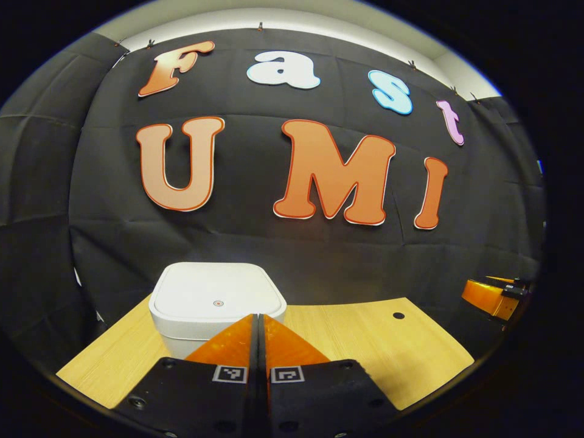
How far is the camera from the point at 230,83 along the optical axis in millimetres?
451

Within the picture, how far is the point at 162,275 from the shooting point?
1.010 ft

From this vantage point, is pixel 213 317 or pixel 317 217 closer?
pixel 213 317

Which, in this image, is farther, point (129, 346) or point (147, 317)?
point (147, 317)

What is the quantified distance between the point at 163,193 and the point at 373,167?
0.667 meters

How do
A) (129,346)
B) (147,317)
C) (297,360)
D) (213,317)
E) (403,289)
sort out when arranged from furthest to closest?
1. (403,289)
2. (147,317)
3. (129,346)
4. (213,317)
5. (297,360)

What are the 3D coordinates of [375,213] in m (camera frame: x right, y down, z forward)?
(0.277, -0.021, 0.603)

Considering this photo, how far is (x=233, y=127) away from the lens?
1.590 feet

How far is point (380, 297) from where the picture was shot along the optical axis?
737 millimetres

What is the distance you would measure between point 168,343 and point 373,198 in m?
0.661

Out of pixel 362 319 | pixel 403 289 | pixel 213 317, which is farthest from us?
pixel 403 289

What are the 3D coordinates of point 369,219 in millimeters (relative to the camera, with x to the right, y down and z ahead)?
(256, -1, 606)

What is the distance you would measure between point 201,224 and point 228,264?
8.77 inches

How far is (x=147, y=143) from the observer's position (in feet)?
1.512

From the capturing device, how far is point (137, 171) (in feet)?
1.587

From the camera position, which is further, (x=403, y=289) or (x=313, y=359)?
(x=403, y=289)

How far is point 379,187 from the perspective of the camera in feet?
1.891

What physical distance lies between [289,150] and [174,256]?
561mm

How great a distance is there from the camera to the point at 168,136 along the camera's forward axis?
46.6 centimetres

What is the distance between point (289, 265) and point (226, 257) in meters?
0.211

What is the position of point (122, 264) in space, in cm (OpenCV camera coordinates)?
(-66.7, 20.8, 54.2)

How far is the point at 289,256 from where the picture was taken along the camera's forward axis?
62.2 cm

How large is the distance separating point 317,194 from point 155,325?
0.522 metres
